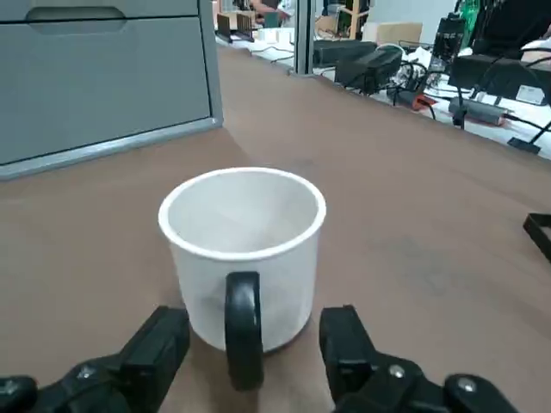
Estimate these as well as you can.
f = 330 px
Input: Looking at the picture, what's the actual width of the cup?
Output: The cup: about 3.2 inches.
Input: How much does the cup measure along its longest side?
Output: About 4.7 inches, I think.
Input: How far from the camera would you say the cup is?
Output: I'd estimate 9.7 inches.
